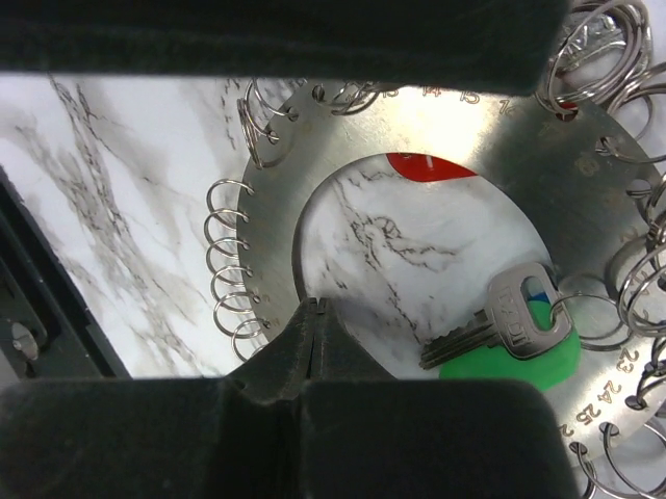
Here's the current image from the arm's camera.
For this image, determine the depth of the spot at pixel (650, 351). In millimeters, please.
Around 101 millimeters
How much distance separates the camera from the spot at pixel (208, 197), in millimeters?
Around 167 millimeters
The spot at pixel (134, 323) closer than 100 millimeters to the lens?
No
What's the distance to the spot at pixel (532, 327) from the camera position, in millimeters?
Around 106 millimeters
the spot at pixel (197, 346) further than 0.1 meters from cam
Yes
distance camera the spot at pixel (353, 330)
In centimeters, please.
Around 15.2 centimeters
